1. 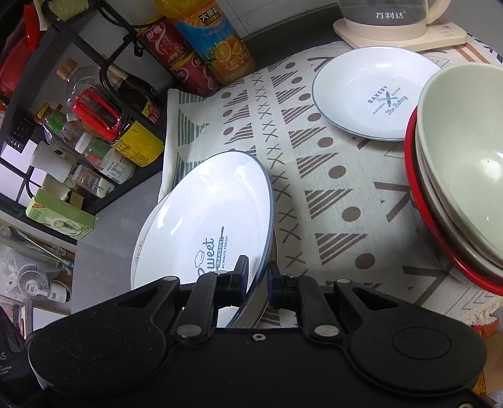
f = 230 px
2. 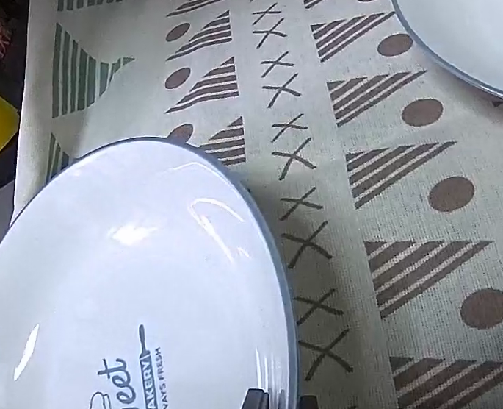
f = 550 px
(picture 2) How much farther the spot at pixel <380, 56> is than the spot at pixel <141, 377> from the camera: 57 millimetres.
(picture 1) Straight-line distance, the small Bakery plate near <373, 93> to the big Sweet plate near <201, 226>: 249 millimetres.
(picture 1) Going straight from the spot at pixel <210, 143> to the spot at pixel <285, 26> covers 279 millimetres.
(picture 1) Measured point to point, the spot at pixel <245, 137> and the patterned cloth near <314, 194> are 134 millimetres apart.
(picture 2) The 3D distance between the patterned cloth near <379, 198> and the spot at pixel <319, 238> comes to 29 millimetres.
